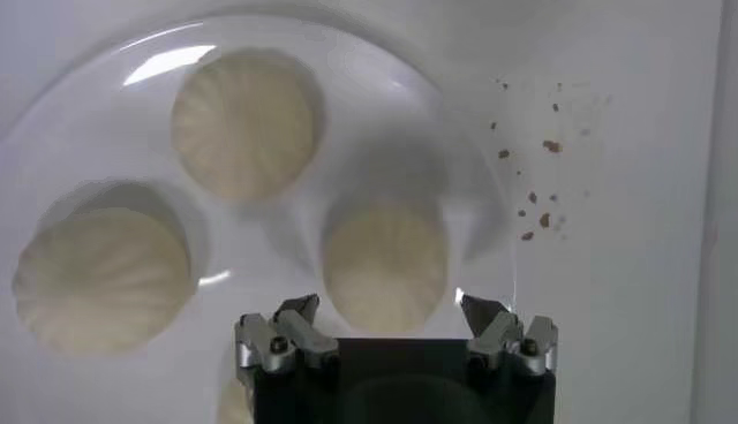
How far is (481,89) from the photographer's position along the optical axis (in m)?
0.267

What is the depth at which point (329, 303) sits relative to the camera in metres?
0.252

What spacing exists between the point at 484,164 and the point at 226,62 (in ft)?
0.585

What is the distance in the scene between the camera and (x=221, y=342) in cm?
24.1

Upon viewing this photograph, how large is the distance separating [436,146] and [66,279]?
23.8 centimetres

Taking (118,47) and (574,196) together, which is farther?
(574,196)

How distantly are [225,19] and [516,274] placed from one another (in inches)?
9.95

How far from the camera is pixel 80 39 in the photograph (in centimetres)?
21.8

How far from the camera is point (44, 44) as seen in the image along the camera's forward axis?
0.215 meters

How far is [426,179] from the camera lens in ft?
0.837

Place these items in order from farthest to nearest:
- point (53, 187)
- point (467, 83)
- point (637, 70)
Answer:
point (637, 70) → point (467, 83) → point (53, 187)

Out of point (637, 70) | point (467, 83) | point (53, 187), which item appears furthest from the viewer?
point (637, 70)

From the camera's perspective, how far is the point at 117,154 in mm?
217

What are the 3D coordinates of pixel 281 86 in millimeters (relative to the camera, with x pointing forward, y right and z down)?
(231, -56, -78)

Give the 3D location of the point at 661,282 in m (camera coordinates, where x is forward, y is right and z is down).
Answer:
(0.305, 0.235, 0.056)

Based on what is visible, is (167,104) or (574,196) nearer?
(167,104)

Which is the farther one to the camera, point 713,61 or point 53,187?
point 713,61

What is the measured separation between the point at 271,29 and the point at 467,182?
155mm

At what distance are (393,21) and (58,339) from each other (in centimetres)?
28.5

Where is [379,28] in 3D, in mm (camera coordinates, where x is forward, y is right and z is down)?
(251, 4, -124)

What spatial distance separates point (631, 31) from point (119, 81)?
0.355 m

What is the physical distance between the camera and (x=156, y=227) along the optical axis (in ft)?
0.746

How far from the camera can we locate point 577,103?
282mm
